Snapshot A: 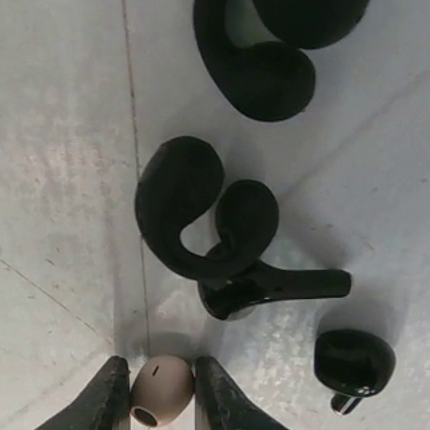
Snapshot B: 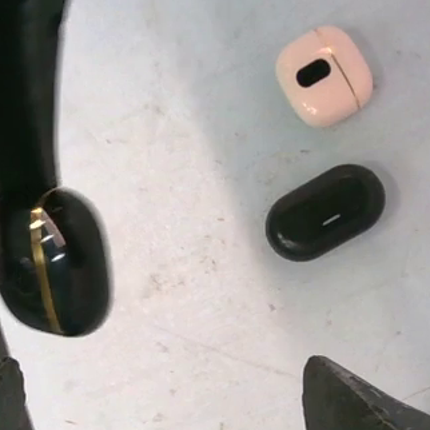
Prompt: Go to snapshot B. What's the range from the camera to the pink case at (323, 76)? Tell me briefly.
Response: Along the camera's viewing axis, the pink case at (323, 76) is 315mm out.

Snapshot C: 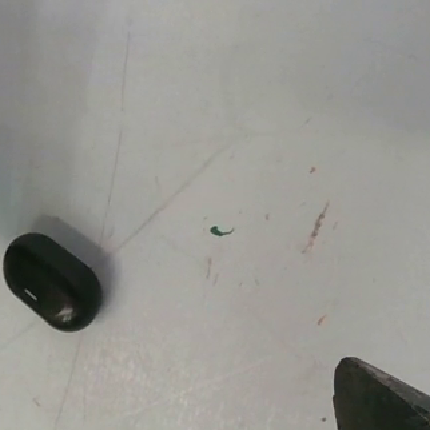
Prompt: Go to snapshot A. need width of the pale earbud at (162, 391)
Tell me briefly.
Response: The span of the pale earbud at (162, 391) from edge to edge is 15mm.

